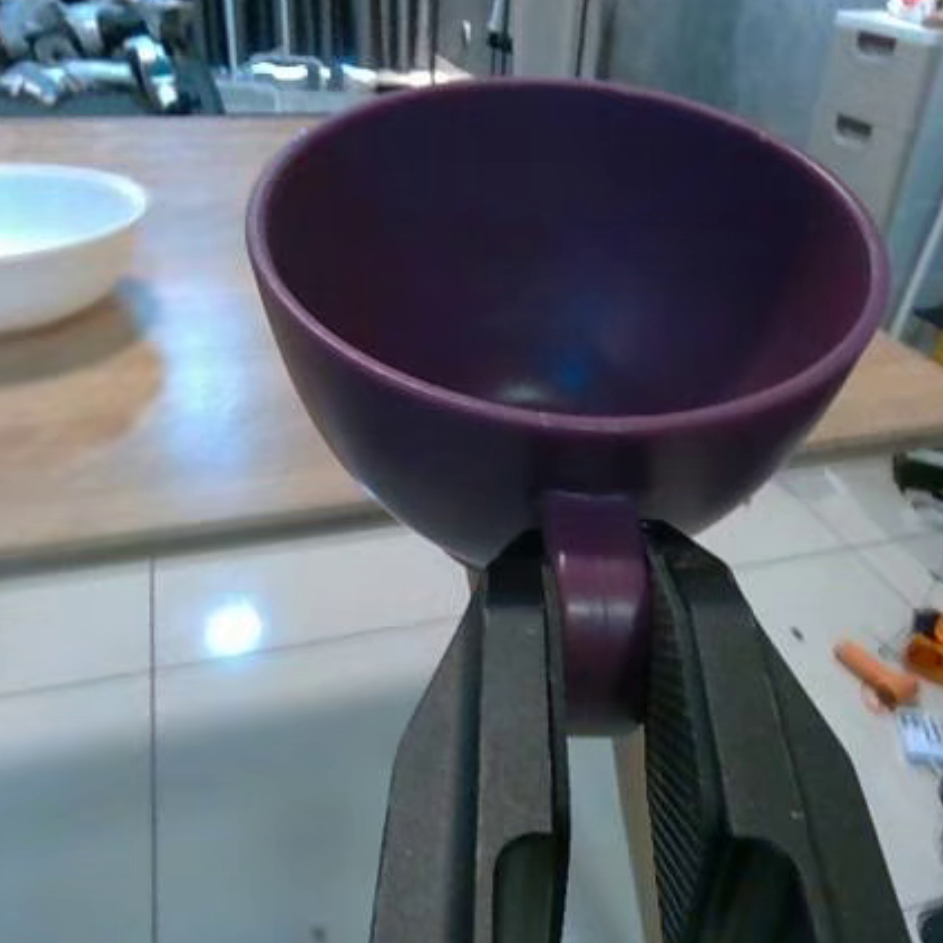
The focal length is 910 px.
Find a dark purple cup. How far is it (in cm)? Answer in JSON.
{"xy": [567, 308], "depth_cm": 18.1}
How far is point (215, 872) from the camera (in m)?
0.89
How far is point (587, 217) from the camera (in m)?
0.17
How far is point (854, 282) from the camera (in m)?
0.12
